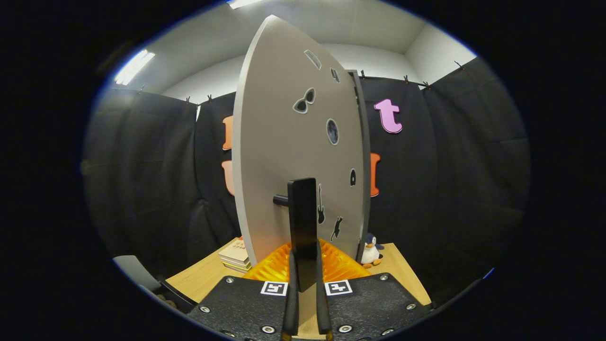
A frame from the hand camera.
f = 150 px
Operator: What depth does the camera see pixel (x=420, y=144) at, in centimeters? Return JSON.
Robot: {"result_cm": 59.6}
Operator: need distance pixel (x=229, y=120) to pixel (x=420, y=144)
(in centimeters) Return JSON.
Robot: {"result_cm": 100.2}
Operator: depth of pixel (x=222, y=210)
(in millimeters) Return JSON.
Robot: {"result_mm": 766}
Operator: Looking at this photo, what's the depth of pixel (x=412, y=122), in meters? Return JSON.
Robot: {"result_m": 0.598}
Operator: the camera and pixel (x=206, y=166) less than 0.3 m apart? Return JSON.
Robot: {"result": false}
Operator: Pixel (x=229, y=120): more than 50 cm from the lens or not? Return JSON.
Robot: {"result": true}
